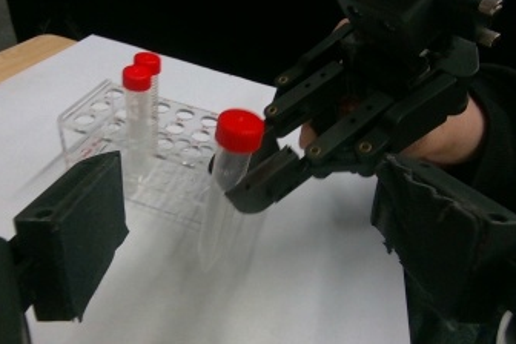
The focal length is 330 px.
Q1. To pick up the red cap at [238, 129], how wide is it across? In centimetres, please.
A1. Approx. 2.0 centimetres.

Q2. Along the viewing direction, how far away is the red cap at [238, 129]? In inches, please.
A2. Approx. 5.7 inches.

